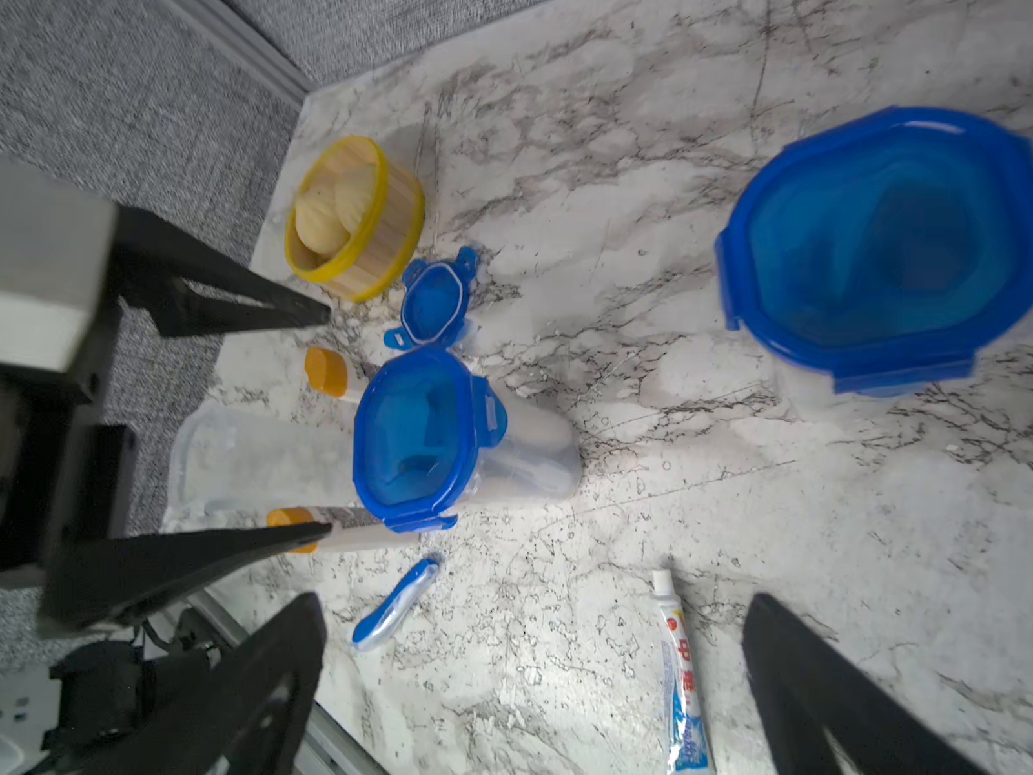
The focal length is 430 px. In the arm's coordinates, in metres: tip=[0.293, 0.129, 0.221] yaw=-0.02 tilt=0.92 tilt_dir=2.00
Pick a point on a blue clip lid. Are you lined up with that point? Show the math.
Blue clip lid: pixel (438, 283)
Where the gripper would land if lowered vertically: (709, 571)
Offset right in the image: about -0.239 m
Offset up in the image: about 0.251 m
Image right, in the arm's axes = (cos(yaw), sin(yaw)) = (cos(-0.02), sin(-0.02)) = (1.000, -0.020)
Image up, in the arm's axes = (-sin(yaw), cos(yaw)) = (0.020, 1.000)
Move = offset right * image right + offset up * image up = -0.239 * (1.000, -0.020) + 0.251 * (0.020, 1.000) = (-0.234, 0.256) m
Goal = tip + move = (0.293, 0.129) + (-0.234, 0.256) = (0.059, 0.385) m
Distance to move = sqrt((-0.234)^2 + 0.256^2) = 0.347 m
Lined up (within 0.02 m)? 0.347 >= 0.02, so no
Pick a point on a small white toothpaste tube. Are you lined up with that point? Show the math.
Small white toothpaste tube: pixel (687, 752)
Where the gripper would land if lowered vertically: (709, 571)
Offset right in the image: about -0.019 m
Offset up in the image: about -0.086 m
Image right, in the arm's axes = (cos(yaw), sin(yaw)) = (cos(-0.02), sin(-0.02)) = (1.000, -0.020)
Image up, in the arm's axes = (-sin(yaw), cos(yaw)) = (0.020, 1.000)
Move = offset right * image right + offset up * image up = -0.019 * (1.000, -0.020) + (-0.086) * (0.020, 1.000) = (-0.021, -0.086) m
Goal = tip + move = (0.293, 0.129) + (-0.021, -0.086) = (0.272, 0.043) m
Distance to move = sqrt((-0.021)^2 + (-0.086)^2) = 0.089 m
Lined up (within 0.02 m)? 0.089 >= 0.02, so no
